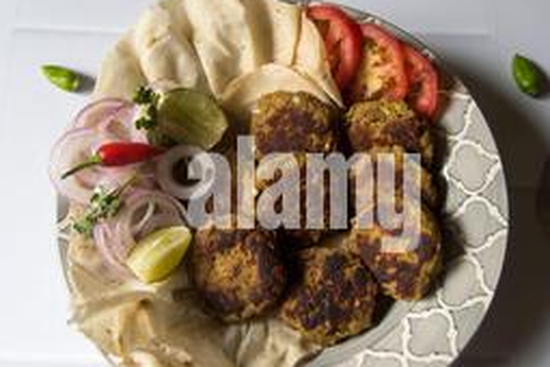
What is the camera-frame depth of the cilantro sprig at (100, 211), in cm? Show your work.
Edge pixels: (116, 188), (82, 234)
Actual span across the view: about 3.3 cm
Apparent span = sqrt((116 - 82)^2 + (234 - 188)^2) = 57 px
Focal length: about 920 px
Depth = focal length * actual span / apparent span = 920 * 3.3 / 57 = 53.3 cm
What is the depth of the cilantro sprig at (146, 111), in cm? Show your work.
Edge pixels: (147, 86), (143, 129)
Actual span across the view: about 2.5 cm
Apparent span = sqrt((147 - 143)^2 + (129 - 86)^2) = 43 px
Depth = focal length * actual span / apparent span = 920 * 2.5 / 43 = 53.5 cm
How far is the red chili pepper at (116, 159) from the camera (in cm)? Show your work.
Edge pixels: (64, 171), (158, 153)
Actual span across the view: about 5.6 cm
Apparent span = sqrt((158 - 64)^2 + (171 - 153)^2) = 96 px
Depth = focal length * actual span / apparent span = 920 * 5.6 / 96 = 53.7 cm
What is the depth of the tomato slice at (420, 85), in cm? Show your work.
Edge pixels: (420, 50), (428, 119)
Actual span across the view: about 4.5 cm
Apparent span = sqrt((428 - 420)^2 + (119 - 50)^2) = 69 px
Depth = focal length * actual span / apparent span = 920 * 4.5 / 69 = 60.0 cm
